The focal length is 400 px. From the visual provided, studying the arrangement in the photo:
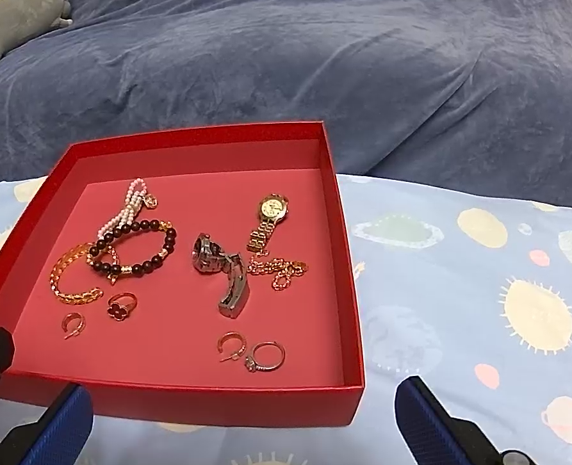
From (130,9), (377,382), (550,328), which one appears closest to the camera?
(377,382)

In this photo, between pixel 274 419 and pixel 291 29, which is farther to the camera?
pixel 291 29

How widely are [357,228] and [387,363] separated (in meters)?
0.115

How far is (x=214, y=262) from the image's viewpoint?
0.878 feet

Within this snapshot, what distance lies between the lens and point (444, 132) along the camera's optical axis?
2.313 ft

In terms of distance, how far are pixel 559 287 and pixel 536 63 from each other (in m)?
0.652

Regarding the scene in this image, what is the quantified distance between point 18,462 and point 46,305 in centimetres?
23.4

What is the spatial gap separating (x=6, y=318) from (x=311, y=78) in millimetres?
630

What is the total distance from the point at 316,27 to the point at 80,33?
63.0cm

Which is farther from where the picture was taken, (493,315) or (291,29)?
(291,29)

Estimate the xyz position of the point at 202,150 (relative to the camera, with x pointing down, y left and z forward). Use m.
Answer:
(-0.075, 0.074, 0.346)

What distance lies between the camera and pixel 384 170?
0.748 metres

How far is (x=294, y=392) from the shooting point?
0.521 feet

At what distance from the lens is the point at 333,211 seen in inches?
10.91

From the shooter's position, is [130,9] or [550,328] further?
[130,9]

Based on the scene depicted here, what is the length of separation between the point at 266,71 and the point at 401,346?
606 millimetres

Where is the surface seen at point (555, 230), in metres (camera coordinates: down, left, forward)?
(-0.008, -0.253, 0.306)

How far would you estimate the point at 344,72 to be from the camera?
67.9cm

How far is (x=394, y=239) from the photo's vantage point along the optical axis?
29.4cm

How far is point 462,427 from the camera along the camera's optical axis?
0.252 feet

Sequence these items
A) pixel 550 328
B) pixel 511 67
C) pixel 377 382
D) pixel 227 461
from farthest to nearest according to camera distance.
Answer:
pixel 511 67
pixel 550 328
pixel 377 382
pixel 227 461

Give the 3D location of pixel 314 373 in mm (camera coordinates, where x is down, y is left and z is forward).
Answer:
(79, -18, 215)

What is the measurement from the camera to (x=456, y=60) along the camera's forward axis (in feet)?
2.195
